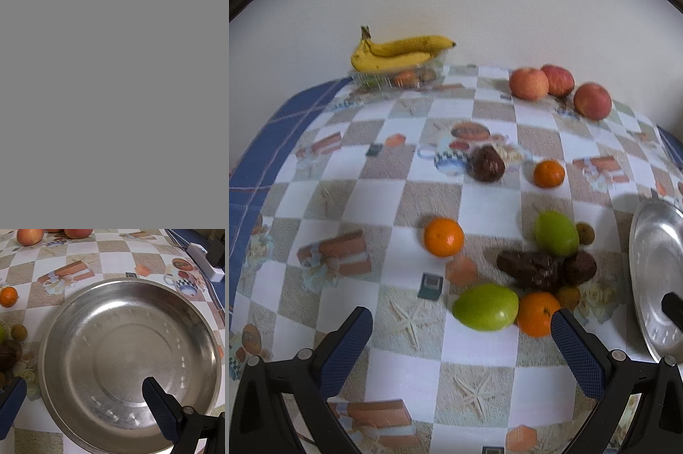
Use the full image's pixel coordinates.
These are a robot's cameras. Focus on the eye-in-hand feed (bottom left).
The Euclidean distance from the power strip at pixel (205, 261) to pixel (138, 290) measures 9 inches.
Pixel (84, 254) has a depth from the camera of 11 inches.
The depth of pixel (95, 246) is 11 inches.
From the lens, the empty steel bowl at pixel (130, 364) is about 8 inches away.
